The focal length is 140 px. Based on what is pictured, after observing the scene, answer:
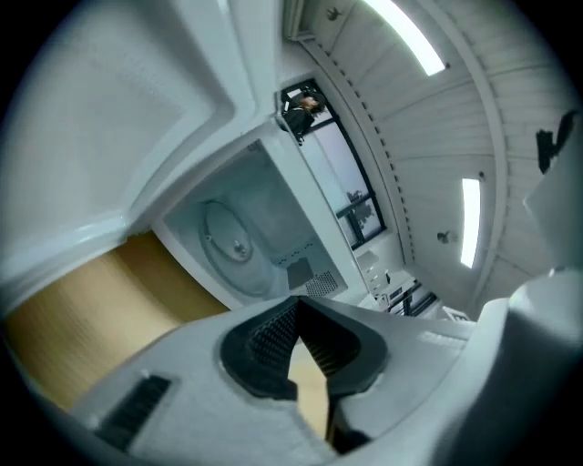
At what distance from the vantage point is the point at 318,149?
2186mm

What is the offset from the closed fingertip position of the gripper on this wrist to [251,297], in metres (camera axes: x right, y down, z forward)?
(-0.090, 0.076, 0.142)

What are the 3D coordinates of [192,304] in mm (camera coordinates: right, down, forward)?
(-154, 111, 169)

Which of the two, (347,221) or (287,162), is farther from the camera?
(347,221)

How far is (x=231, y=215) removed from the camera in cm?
38.9

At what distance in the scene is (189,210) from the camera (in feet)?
0.749

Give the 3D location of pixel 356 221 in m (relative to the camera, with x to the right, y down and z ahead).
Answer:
(1.319, -0.218, 2.695)

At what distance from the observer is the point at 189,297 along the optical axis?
0.171 metres

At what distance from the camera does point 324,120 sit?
205.9 cm

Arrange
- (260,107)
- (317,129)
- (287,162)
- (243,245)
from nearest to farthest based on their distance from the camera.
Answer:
(260,107) < (287,162) < (243,245) < (317,129)

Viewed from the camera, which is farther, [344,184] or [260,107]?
[344,184]

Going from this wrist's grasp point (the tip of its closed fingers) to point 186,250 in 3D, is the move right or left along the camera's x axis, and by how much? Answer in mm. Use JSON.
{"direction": "left", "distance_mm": 166}

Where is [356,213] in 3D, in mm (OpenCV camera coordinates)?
(1298, -382, 2642)

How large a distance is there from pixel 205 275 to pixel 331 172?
2.574 metres

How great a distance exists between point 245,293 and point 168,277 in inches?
5.36

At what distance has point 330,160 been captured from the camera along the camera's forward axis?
89.54 inches

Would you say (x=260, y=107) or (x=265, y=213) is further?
(x=265, y=213)

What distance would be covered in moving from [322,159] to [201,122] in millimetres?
2554

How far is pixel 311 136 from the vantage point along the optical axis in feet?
6.901

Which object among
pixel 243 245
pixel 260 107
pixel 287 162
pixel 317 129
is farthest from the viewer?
pixel 317 129

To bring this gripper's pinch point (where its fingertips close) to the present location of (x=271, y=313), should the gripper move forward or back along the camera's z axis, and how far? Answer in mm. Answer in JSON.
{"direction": "back", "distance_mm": 31}

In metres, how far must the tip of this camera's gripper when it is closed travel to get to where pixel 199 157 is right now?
0.161

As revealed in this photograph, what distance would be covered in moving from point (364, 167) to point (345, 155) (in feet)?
1.534

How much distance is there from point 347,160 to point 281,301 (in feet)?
9.250

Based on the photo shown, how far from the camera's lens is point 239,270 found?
0.926ft

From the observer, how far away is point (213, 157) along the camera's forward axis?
0.127 m

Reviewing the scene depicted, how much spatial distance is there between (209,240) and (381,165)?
3031 millimetres
